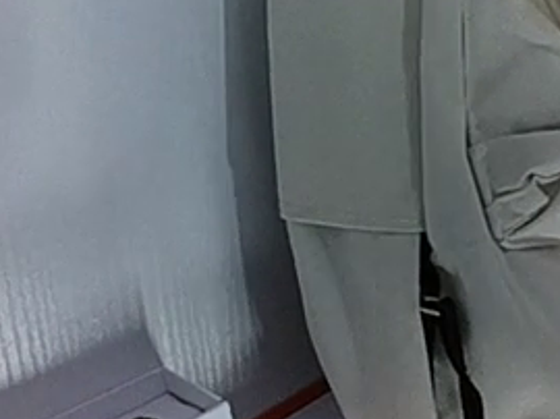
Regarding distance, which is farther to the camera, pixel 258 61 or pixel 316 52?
pixel 258 61

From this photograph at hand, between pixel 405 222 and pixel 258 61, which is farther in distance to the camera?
pixel 258 61

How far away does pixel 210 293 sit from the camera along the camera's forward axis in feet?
0.85

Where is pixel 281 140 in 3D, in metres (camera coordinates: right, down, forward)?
(0.000, -0.024, 0.242)

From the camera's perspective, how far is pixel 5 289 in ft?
0.71

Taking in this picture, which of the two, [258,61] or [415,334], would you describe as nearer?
[415,334]

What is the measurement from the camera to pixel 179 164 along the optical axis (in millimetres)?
251

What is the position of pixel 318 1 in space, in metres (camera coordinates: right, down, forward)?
(0.012, -0.069, 0.229)

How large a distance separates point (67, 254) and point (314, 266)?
3.27 inches

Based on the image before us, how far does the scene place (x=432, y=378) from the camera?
0.22 meters

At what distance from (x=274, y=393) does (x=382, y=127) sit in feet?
0.40

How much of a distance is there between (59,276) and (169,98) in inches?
2.86

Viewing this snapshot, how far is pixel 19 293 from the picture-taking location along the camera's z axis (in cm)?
22.0

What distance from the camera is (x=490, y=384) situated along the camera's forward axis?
22.6 centimetres

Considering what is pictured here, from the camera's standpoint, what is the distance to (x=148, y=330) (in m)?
0.25

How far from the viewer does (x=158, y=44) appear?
0.24 m

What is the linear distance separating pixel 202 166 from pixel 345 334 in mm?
78

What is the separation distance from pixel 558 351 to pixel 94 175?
172 millimetres

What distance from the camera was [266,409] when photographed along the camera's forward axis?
278 mm

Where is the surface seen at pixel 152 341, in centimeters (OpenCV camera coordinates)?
(-4.6, 4.7, 24.8)

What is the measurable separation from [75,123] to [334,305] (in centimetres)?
10.5
